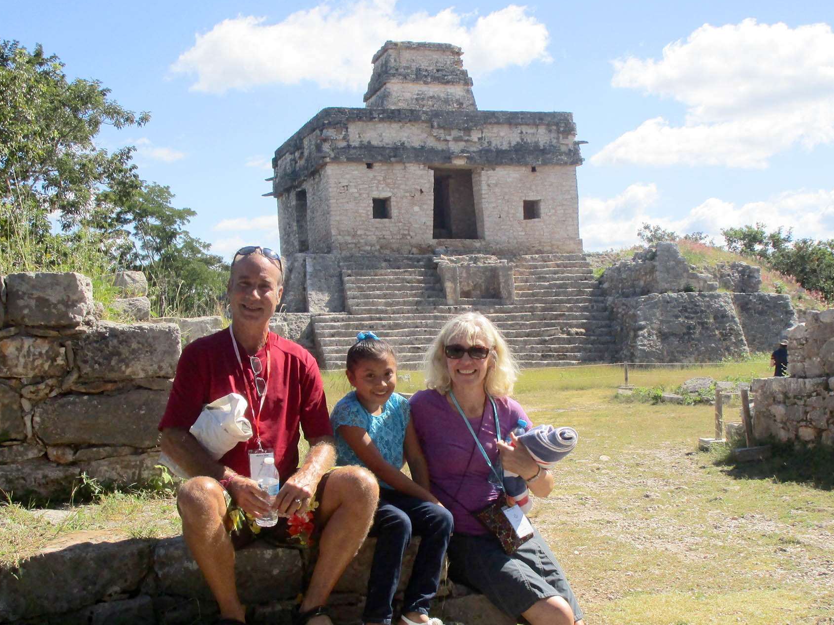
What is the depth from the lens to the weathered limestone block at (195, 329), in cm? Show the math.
Opposite edges: (172, 321), (223, 321)
Real size across the view ≈ 34.7 cm
Size in the image = 223 − 172 = 51 px
Focal length ≈ 870 px
Distance = focal length × real size ÷ size in the image = 870 × 34.7 ÷ 51 = 591.9 cm
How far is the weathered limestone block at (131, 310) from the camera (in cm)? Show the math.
Opposite edges: (107, 307), (150, 307)
Real size across the view ≈ 28.4 cm
Size in the image = 150 − 107 = 43 px
Distance = focal length × real size ÷ size in the image = 870 × 28.4 ÷ 43 = 574.6 cm
